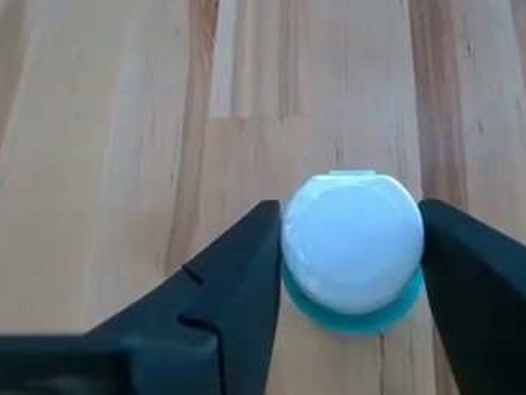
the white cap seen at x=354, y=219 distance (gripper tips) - 0.014 meters
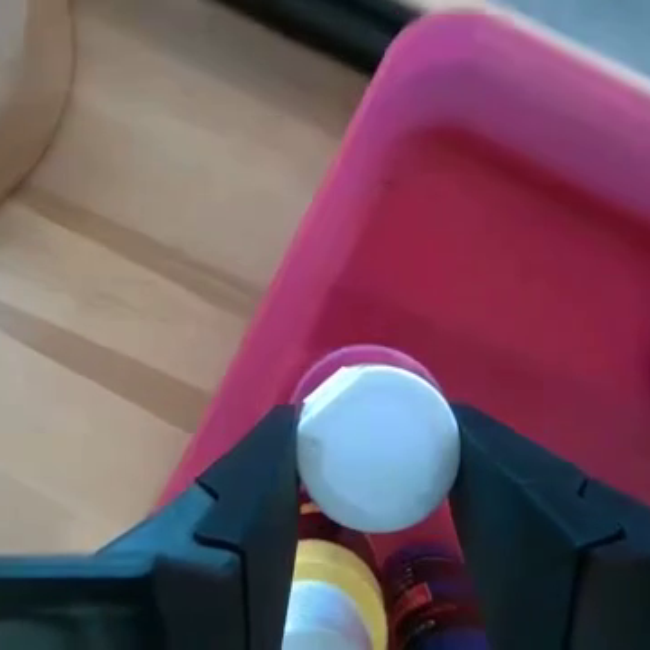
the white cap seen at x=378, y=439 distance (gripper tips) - 0.016 meters
